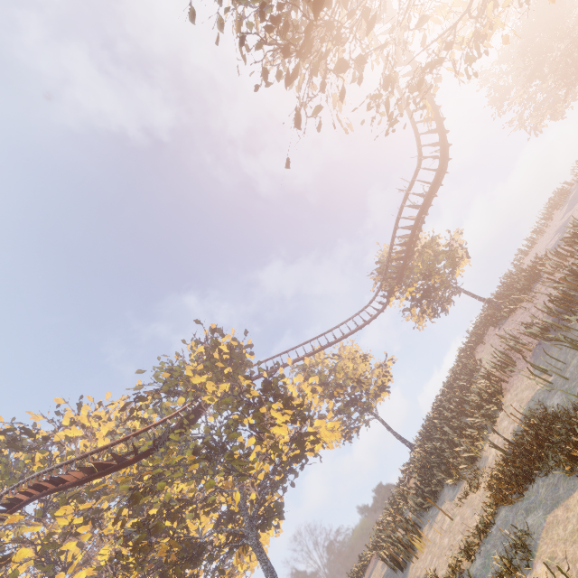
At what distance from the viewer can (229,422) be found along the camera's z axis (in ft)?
54.3

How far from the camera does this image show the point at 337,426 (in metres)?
21.6

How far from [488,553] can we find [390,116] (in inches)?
488

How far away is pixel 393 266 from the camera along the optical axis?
2711 cm

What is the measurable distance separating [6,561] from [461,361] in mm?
37267

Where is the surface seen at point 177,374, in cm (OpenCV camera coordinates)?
(-772, 591, 2000)

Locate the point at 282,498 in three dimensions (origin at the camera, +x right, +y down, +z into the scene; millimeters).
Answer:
(-579, 17860, 24688)

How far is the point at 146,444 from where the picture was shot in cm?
1435

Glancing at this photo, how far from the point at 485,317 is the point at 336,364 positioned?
1483cm

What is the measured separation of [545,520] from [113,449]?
39.1 metres

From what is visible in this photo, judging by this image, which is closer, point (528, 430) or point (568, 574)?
point (568, 574)

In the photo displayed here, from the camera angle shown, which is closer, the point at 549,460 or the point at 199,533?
the point at 549,460

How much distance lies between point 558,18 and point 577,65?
195 inches

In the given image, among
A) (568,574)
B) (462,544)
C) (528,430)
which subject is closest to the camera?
(568,574)

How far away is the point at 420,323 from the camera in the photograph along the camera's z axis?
2786 centimetres

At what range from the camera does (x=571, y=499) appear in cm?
562

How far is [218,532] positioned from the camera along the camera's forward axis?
1742cm

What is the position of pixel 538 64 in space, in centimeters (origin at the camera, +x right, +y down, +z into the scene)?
(2344, -2106, 2712)

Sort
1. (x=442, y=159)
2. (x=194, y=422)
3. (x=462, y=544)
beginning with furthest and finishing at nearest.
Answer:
1. (x=194, y=422)
2. (x=442, y=159)
3. (x=462, y=544)

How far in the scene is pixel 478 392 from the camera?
48.4 feet

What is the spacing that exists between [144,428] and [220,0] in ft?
63.4

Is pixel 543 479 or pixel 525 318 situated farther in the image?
pixel 525 318

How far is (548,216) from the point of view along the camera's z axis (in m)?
30.4
